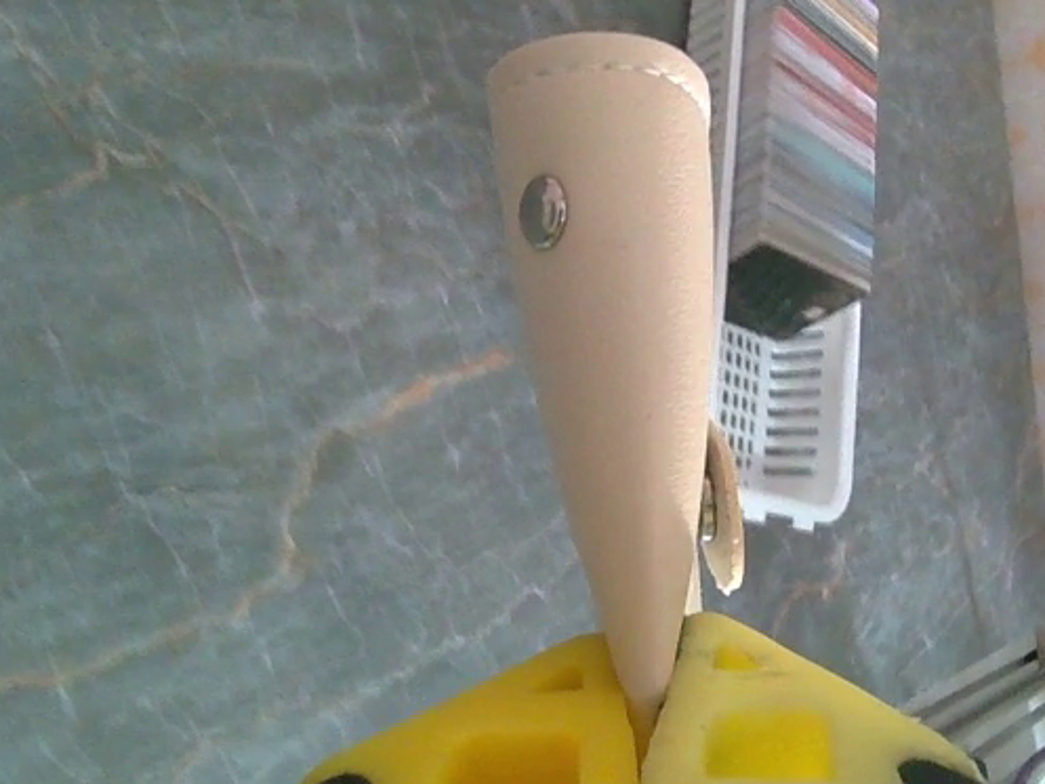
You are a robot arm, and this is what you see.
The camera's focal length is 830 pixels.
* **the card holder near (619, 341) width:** 0.7 in
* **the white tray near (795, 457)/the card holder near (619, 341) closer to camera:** The card holder
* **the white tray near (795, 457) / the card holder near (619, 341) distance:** 13.0 in
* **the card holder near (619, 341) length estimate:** 2.4 in
